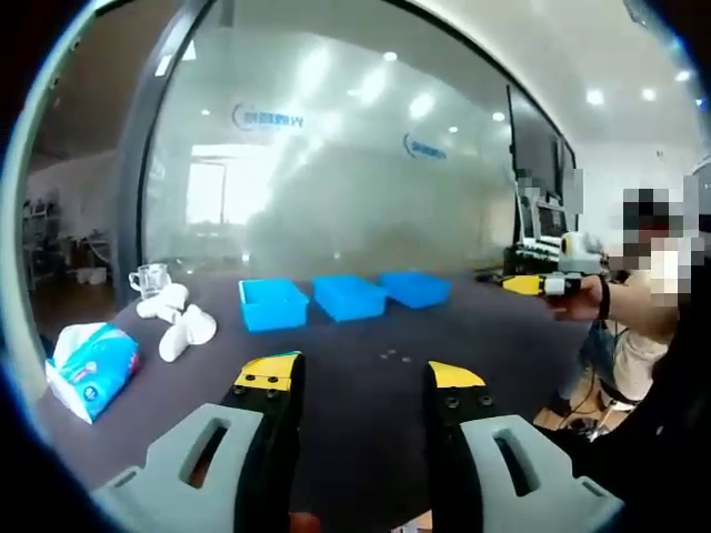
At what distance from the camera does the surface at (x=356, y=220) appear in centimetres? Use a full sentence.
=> The z-distance from the camera to the surface at (x=356, y=220) is 81.9 centimeters.
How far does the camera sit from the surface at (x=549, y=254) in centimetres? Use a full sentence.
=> Relative to the camera, the surface at (x=549, y=254) sits at a depth of 64.7 centimeters.
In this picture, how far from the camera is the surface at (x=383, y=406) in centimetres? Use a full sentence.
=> The camera sees the surface at (x=383, y=406) at a depth of 21.1 centimeters.
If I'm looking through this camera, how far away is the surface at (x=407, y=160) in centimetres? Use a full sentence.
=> The surface at (x=407, y=160) sits 87.9 centimeters from the camera.
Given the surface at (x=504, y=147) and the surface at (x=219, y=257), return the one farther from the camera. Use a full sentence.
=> Of the two, the surface at (x=504, y=147) and the surface at (x=219, y=257), the farther is the surface at (x=504, y=147).
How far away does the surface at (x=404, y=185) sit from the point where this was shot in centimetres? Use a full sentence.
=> The z-distance from the camera to the surface at (x=404, y=185) is 89.3 centimeters.
